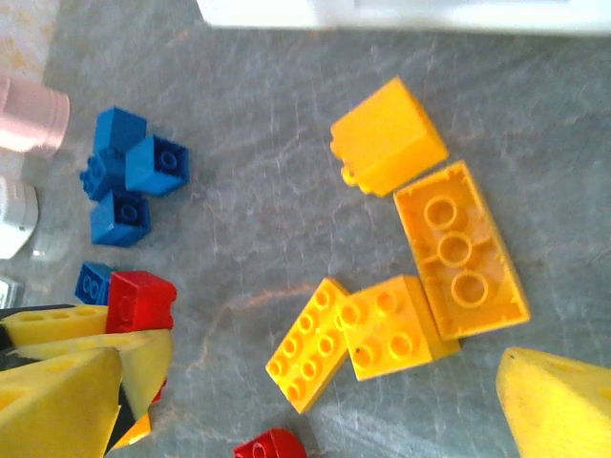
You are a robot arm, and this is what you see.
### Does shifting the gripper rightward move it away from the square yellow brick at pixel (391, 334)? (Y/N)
N

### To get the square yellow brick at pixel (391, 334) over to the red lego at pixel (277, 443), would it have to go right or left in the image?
Left

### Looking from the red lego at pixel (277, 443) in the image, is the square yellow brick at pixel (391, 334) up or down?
Up

